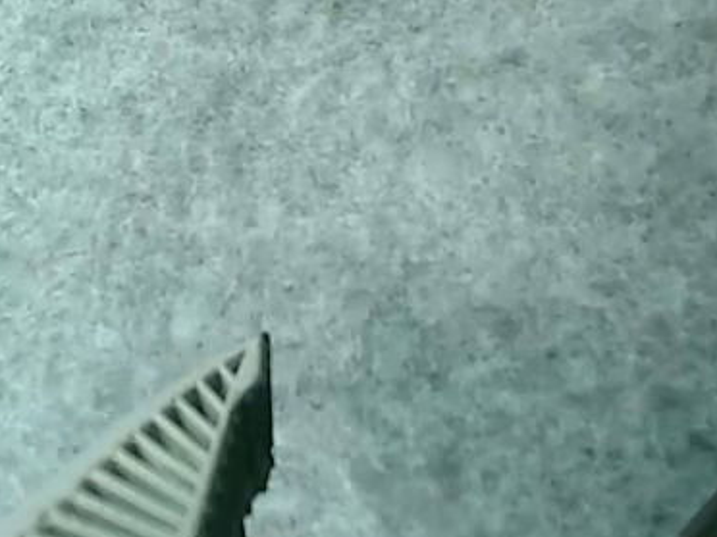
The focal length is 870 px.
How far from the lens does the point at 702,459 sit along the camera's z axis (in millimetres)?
149

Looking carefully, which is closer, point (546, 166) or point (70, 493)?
point (70, 493)

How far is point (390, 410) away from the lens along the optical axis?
0.16m

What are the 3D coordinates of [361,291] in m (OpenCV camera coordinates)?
(0.001, 0.004, 0.167)

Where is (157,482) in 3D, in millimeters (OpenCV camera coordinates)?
(-21, 22, 92)

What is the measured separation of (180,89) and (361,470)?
0.09 meters

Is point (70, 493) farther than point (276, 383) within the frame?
No

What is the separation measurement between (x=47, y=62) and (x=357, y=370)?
3.90 inches

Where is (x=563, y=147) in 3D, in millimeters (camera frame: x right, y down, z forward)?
(40, -23, 166)

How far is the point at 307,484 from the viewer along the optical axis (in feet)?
0.53

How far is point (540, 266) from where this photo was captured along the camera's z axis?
0.531 feet

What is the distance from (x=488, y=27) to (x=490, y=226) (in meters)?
0.04

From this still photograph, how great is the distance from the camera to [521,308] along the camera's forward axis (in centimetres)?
16.0

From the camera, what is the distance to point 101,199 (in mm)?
181

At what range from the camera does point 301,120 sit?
177 millimetres

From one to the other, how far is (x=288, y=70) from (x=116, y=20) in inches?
1.68

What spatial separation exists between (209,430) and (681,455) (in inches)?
3.49

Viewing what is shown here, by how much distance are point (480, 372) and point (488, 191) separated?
1.36 inches

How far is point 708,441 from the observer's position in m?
0.15

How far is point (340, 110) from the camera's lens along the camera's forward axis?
17.6cm

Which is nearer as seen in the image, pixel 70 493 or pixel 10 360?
pixel 70 493
